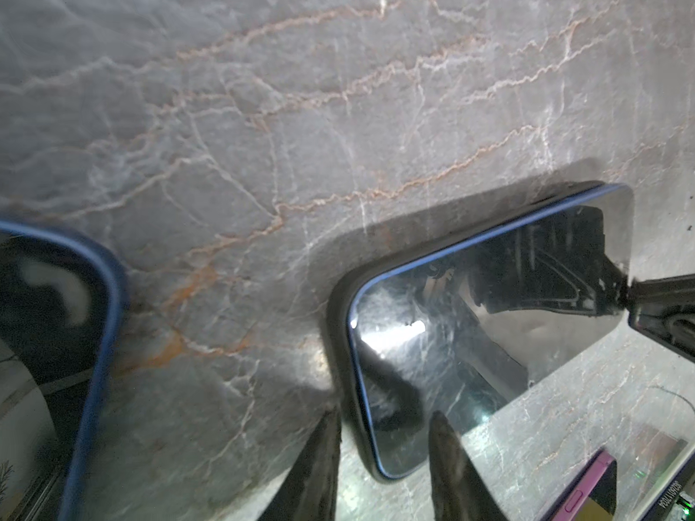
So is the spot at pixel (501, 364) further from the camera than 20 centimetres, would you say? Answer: No.
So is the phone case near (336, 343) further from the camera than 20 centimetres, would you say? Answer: No.
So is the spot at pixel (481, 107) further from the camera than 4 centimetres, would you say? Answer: Yes.
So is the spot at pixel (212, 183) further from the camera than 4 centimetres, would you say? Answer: Yes.
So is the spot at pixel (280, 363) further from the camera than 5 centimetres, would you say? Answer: Yes.
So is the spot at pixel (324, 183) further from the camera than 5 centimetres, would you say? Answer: Yes.
